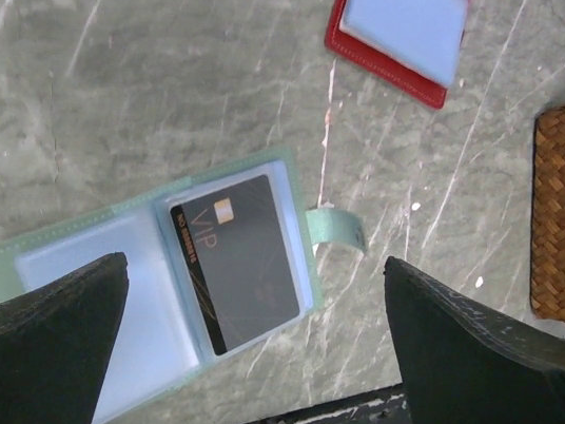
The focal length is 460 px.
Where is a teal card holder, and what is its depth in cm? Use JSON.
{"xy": [143, 272], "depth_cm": 21.8}
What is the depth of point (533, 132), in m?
0.38
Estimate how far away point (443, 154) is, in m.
0.33
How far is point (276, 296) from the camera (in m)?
0.25
